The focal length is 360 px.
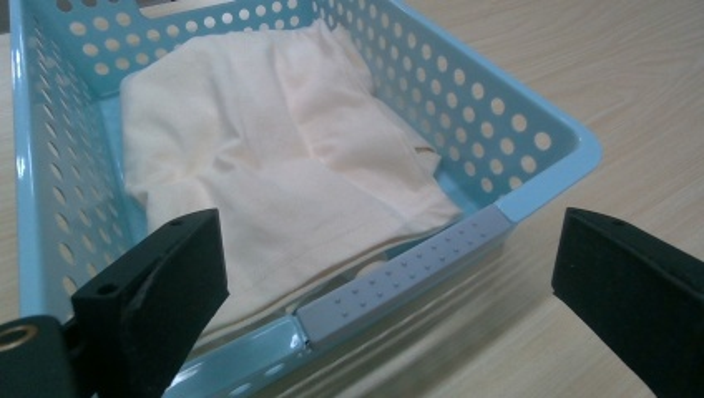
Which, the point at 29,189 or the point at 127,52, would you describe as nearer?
the point at 29,189

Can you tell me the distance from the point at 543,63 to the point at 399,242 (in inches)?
10.67

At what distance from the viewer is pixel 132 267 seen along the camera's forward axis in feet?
0.21

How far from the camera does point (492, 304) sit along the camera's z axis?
19.4cm

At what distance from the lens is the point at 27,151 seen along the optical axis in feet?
0.46

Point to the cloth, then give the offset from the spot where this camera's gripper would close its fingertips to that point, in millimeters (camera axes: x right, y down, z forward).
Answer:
(274, 166), offset (-57, -27, 106)

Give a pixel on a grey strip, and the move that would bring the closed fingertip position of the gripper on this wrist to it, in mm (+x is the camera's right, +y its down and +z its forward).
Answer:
(415, 266), offset (10, 14, 0)

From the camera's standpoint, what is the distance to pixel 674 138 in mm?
281

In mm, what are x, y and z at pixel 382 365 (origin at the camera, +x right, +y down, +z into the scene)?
(15, 81, 174)

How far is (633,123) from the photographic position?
11.45 inches

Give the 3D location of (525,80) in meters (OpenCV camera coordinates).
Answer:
(0.157, -0.108, 0.324)

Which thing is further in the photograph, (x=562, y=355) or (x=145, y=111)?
(x=145, y=111)

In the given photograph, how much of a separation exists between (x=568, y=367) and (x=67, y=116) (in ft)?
0.96

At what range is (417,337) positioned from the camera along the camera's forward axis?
0.599ft

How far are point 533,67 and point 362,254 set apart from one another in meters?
0.28

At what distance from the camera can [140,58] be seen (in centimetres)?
28.7

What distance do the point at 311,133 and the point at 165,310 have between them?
19.0 cm

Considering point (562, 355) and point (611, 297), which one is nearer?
point (611, 297)

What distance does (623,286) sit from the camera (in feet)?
0.23
